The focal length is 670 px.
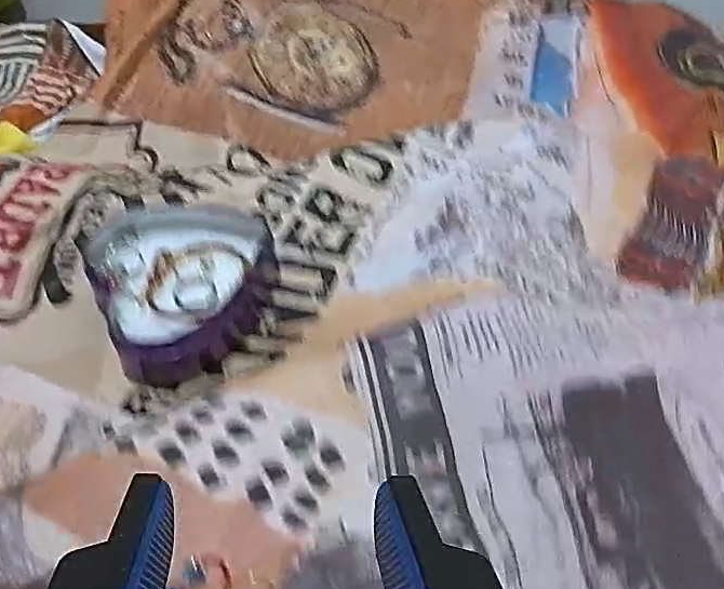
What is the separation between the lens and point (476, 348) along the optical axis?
282 mm

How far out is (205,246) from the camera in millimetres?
341

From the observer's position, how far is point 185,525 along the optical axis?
211mm

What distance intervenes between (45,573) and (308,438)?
10.6 cm

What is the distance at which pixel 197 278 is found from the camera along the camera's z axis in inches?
12.87

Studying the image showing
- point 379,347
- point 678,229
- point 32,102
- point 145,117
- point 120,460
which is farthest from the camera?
point 32,102

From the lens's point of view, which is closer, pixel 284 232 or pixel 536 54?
pixel 284 232

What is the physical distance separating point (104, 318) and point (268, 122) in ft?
0.960

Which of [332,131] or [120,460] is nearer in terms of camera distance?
[120,460]

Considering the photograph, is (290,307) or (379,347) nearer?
(379,347)

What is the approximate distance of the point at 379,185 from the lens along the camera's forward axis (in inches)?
16.58

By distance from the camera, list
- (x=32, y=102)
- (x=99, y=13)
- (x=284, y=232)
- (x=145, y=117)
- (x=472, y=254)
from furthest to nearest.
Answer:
(x=99, y=13) > (x=32, y=102) > (x=145, y=117) > (x=284, y=232) > (x=472, y=254)

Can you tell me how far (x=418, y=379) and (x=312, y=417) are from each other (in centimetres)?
4.7

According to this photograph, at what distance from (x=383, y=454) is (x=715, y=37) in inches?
25.64

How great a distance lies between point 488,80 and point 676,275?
0.335 m

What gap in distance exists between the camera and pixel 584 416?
272 mm

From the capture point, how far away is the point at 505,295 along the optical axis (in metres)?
0.308

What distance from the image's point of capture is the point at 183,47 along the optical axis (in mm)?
581

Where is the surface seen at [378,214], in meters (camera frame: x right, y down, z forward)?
(0.010, -0.048, 0.401)

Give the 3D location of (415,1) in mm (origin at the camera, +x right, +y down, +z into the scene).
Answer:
(70, -337, 719)

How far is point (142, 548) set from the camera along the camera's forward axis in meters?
0.091

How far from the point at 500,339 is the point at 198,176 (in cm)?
28.3

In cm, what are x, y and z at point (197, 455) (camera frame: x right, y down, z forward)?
(-5.9, 5.9, 23.3)
